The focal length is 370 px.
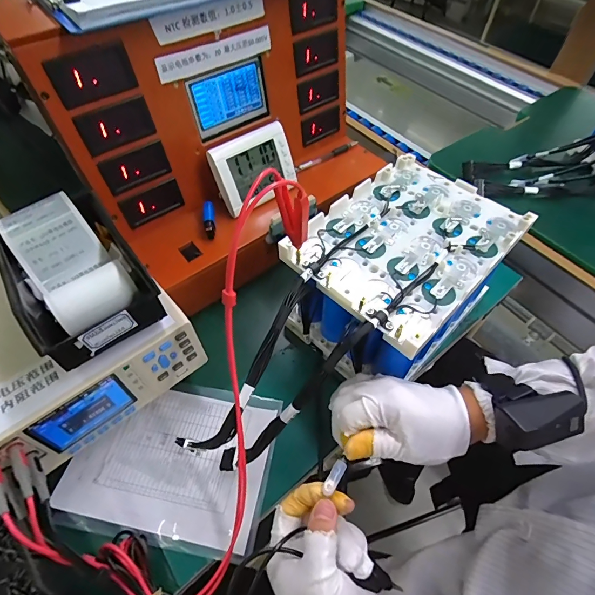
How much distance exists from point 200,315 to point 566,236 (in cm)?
64.4

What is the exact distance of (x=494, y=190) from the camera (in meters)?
0.611

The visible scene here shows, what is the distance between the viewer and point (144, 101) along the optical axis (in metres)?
0.406

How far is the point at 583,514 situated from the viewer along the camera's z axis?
0.937 ft

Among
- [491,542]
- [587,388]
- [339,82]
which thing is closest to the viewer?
[587,388]

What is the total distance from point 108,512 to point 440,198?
1.650ft

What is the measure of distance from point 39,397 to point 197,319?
0.202 m

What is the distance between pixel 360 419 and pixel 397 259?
169 mm

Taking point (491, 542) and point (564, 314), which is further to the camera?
point (564, 314)

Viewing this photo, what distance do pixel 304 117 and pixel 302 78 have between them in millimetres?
53

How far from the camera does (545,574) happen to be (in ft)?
0.945

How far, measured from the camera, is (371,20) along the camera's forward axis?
3.684ft

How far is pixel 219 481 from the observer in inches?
15.64

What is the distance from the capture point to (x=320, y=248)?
38.7 centimetres

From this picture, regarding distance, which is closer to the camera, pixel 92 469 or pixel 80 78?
pixel 80 78

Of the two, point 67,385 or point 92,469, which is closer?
point 67,385

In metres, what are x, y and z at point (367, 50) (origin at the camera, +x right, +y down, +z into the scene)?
(0.220, -0.776, 1.148)

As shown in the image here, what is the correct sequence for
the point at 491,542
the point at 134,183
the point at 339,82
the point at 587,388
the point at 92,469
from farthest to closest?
the point at 339,82 > the point at 134,183 > the point at 92,469 > the point at 491,542 > the point at 587,388

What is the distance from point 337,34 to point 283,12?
0.325 feet

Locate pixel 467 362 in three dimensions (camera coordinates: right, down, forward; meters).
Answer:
(0.262, 0.100, 0.563)

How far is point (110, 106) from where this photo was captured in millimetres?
389

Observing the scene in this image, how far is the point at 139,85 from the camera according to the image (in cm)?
39.5

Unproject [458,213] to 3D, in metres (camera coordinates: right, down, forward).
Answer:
(0.187, -0.099, 0.426)
